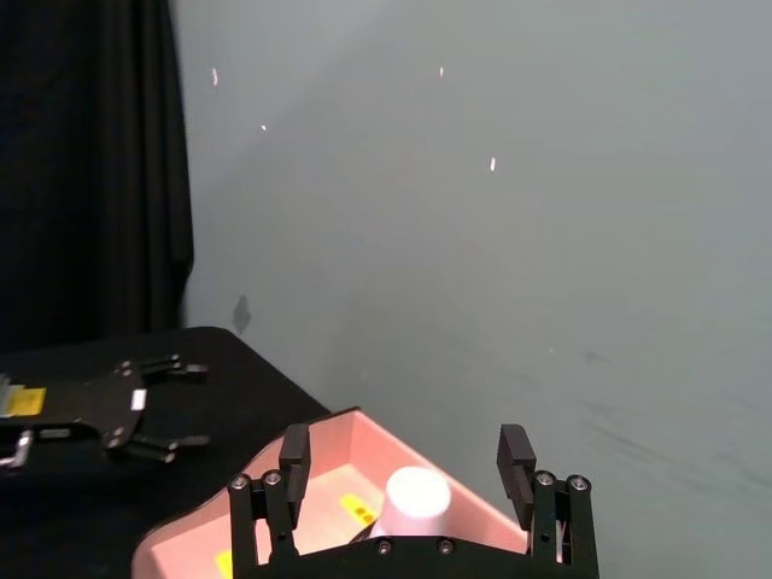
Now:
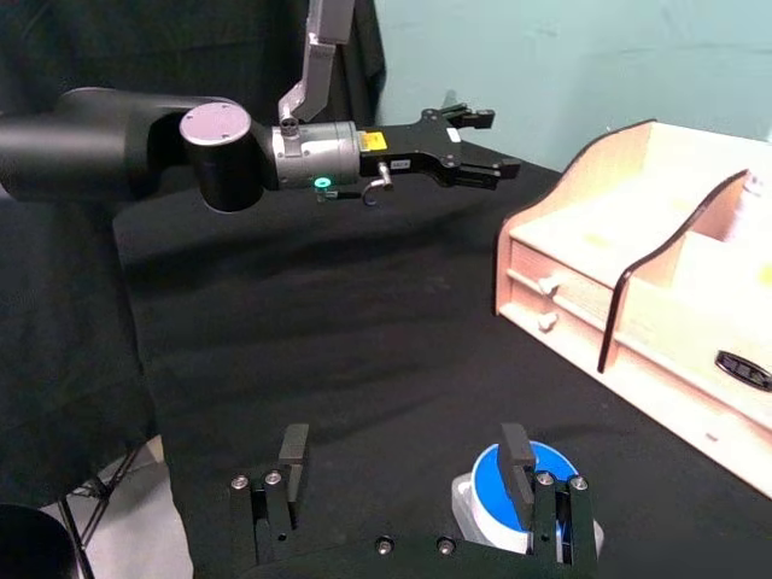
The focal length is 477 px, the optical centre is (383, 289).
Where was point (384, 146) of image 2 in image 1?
[35, 411]
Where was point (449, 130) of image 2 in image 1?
[136, 393]
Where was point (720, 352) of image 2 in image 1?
out of view
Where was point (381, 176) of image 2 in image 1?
[14, 453]
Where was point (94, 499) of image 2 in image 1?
out of view
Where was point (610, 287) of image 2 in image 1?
out of view
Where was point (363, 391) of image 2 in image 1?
out of view
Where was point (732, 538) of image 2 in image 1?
out of view
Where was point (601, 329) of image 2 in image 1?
out of view
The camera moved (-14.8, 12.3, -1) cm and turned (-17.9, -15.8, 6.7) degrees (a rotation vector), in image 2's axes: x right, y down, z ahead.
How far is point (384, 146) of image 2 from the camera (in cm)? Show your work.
Same point in image 1: (35, 411)
Lens distortion: small
With the camera's turn undone = (35, 411) rotated by (17.9, 15.8, -6.7) degrees = (220, 279)
Parallax in x = 220 − 384 = -164 px
Pixels from centre = 220 − 383 = -163 px
Depth = (focal length × move right − pixels from centre × move ahead) / parallax = (477 × (-14.8) − (-163) × (-1)) / (-164) = (-7059.6 − 163) / (-164) = -7222.6 / (-164) = 44.0 cm
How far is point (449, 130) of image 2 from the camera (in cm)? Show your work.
Same point in image 1: (136, 393)
Lens distortion: small
With the camera's turn undone = (136, 393) rotated by (17.9, 15.8, -6.7) degrees = (293, 257)
Parallax in x = 293 − 449 = -156 px
Pixels from centre = 293 − 383 = -90 px
Depth = (focal length × move right − pixels from centre × move ahead) / parallax = (477 × (-14.8) − (-90) × (-1)) / (-156) = (-7059.6 − 90) / (-156) = -7149.6 / (-156) = 45.8 cm
